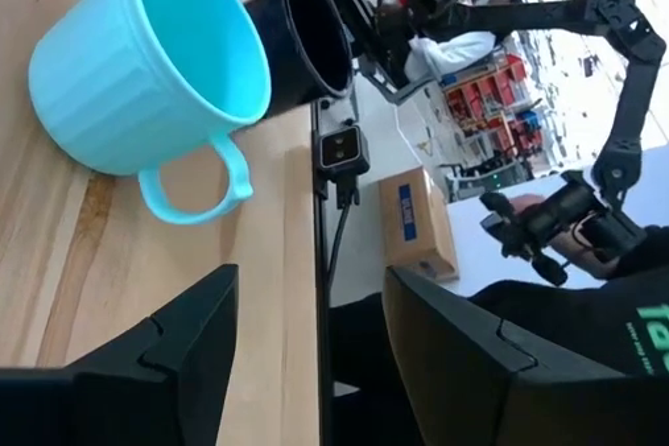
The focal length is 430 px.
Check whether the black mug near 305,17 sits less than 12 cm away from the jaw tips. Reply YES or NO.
NO
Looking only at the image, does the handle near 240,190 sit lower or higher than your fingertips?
higher
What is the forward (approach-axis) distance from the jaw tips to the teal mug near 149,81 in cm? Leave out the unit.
7.7
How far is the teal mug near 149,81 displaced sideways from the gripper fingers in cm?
6.1 to the left
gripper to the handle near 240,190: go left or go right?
left
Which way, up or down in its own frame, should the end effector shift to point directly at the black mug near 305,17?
up
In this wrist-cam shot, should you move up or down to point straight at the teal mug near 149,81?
up
